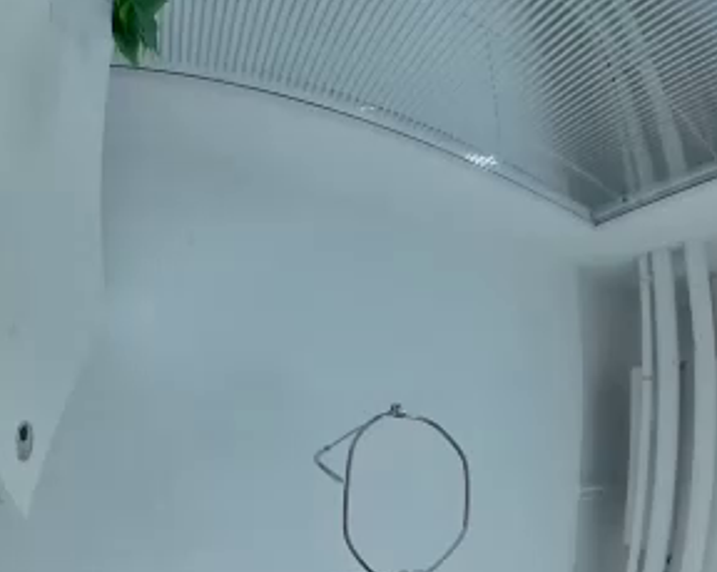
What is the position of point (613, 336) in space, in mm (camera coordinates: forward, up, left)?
(1537, -187, -1195)

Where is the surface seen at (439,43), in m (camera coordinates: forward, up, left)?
(0.785, 0.536, -0.162)

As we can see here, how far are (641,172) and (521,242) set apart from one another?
516 mm

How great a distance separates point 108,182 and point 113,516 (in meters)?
0.856

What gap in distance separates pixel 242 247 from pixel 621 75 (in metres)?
1.023

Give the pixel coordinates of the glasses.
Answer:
[397,493]

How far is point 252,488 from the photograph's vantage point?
86.4cm

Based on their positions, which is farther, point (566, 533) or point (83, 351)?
point (566, 533)

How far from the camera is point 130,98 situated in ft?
2.852

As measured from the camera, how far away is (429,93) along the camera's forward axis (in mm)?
921

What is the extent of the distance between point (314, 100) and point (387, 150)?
240 mm

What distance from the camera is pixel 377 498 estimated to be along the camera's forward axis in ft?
3.157

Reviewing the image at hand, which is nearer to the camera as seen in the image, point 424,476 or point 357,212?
point 424,476

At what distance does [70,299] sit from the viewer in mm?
657

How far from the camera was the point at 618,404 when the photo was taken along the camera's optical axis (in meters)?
1.447

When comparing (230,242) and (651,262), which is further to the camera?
(651,262)

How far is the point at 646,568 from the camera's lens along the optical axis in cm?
91.0

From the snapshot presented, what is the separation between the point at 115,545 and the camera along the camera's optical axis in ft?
2.317
